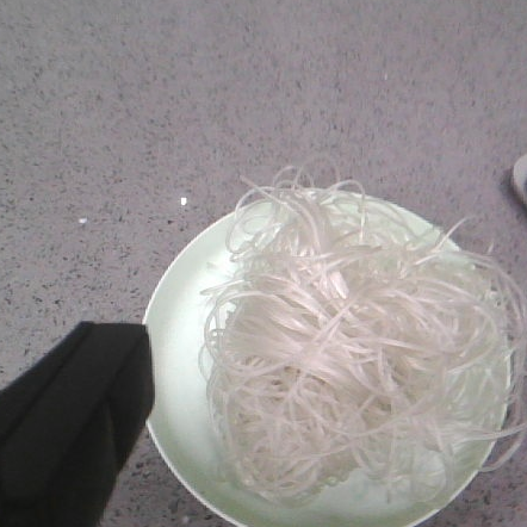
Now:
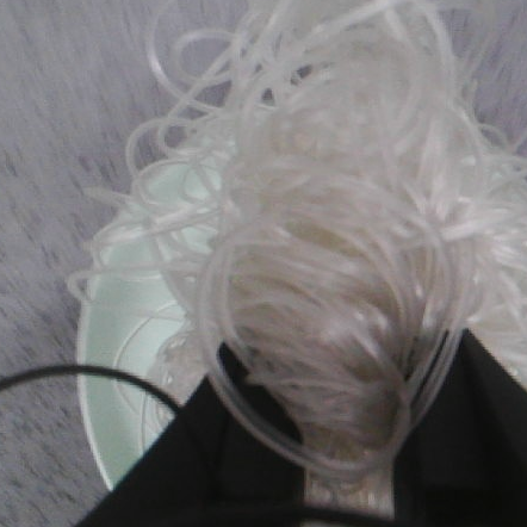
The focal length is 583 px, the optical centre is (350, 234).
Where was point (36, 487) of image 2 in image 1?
hidden
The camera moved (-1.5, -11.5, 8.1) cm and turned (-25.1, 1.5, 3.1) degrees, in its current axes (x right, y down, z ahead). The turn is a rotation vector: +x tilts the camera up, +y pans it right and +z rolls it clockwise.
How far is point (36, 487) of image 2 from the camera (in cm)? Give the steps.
Match in image 1: hidden, so can't triangulate
Estimated depth ≈ 21.8 cm
